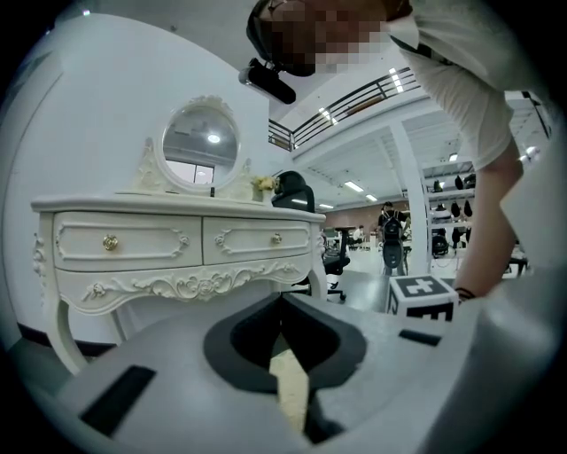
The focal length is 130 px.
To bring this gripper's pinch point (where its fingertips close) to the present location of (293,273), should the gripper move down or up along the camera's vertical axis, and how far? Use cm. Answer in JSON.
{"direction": "down", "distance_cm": 10.5}

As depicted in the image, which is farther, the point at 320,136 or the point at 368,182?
the point at 368,182

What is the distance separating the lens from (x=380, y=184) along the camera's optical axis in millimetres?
4333

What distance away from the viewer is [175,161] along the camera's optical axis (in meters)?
0.561

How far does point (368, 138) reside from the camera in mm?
1955

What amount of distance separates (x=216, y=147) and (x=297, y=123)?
3871 millimetres

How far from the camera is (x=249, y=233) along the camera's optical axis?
0.368 meters

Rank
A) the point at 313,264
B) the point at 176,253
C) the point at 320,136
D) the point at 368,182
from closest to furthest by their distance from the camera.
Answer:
the point at 176,253 → the point at 313,264 → the point at 320,136 → the point at 368,182

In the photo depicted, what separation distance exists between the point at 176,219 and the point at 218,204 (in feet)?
0.344

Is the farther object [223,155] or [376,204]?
[376,204]

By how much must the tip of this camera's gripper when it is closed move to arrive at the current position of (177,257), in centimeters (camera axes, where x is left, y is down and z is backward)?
(24.5, 1.6, -14.5)

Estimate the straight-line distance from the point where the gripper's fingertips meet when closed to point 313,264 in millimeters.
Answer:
451

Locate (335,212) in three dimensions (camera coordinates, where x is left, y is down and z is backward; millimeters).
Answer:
(-2448, -676, -5816)

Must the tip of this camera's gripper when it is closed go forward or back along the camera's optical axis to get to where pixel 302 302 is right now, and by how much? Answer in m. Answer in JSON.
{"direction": "back", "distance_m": 0.023}

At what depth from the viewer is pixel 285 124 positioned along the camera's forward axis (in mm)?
3620

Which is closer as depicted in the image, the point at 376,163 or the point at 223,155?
the point at 223,155

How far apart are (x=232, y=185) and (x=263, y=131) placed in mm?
571

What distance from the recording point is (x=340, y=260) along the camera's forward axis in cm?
95.6

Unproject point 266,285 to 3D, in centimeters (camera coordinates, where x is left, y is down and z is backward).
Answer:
(10.3, 38.8, -84.7)

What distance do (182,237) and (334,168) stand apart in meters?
4.187

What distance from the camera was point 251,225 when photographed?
0.370 metres

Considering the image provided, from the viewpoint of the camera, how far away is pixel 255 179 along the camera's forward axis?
828mm

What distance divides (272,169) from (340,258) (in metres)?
3.246

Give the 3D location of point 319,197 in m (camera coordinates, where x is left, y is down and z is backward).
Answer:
(-1.527, -1.213, -5.217)

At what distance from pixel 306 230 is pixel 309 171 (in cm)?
364.9

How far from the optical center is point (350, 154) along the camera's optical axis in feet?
9.267

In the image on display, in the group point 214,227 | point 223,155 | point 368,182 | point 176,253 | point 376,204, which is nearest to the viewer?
point 176,253
